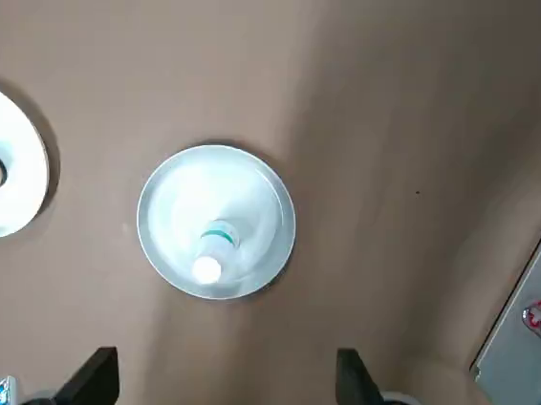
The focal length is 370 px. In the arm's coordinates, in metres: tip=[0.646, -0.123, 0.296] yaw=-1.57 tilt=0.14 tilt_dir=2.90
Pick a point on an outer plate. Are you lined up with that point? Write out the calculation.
Outer plate: pixel (205, 183)
Spot straight below the gripper: (254, 212)
Offset right in the image ≈ -0.056 m
Offset up in the image ≈ 0.034 m
Image right, in the arm's axes = (cos(yaw), sin(yaw)) = (cos(-1.57), sin(-1.57)) = (0.001, -1.000)
Image up, in the arm's axes = (-sin(yaw), cos(yaw)) = (1.000, 0.001)
Move = offset right · image right + offset up · image up = -0.056 · (0.001, -1.000) + 0.034 · (1.000, 0.001) = (0.034, 0.056) m
Goal = tip + move = (0.646, -0.123) + (0.034, 0.056) = (0.680, -0.067) m
Distance to move = √(0.034² + 0.056²) = 0.066 m
Lined up (within 0.02 m)? 0.066 ≥ 0.02, so no
